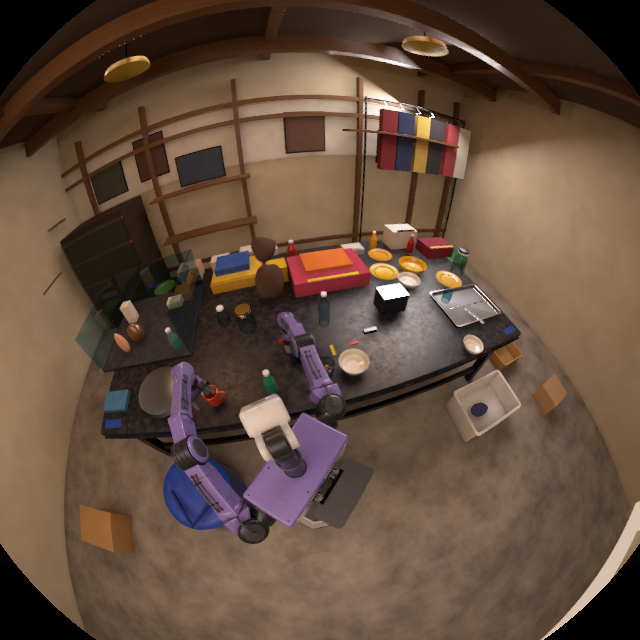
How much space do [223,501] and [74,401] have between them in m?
3.126

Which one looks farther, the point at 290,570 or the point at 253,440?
the point at 253,440

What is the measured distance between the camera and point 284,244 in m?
3.410

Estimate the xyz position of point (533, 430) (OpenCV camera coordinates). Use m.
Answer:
(2.175, 1.126, 1.499)

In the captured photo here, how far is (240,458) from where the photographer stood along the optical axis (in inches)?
62.82

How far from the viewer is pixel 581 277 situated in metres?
1.515

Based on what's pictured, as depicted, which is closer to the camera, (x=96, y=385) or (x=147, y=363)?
(x=147, y=363)

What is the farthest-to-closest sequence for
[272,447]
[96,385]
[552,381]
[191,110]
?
[96,385] > [191,110] > [552,381] > [272,447]

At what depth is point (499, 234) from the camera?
2717 millimetres

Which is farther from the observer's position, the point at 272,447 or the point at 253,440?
the point at 253,440

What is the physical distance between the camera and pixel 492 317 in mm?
1562

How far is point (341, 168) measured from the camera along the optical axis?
112.39 inches

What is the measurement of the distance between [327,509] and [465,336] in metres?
1.375

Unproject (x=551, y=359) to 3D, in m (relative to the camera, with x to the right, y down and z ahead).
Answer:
(3.141, 0.536, 2.056)

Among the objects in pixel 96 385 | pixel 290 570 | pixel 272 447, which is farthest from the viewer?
pixel 96 385

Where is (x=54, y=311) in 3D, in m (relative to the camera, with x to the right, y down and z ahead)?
(-3.313, -0.106, 1.569)

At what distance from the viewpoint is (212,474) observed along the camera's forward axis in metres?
0.509

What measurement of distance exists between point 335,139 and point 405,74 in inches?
63.18

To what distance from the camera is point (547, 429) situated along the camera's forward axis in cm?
145.6

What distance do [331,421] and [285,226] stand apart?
3154 mm

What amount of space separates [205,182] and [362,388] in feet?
10.114

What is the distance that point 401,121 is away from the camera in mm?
2106

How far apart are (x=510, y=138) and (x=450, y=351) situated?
3.330m
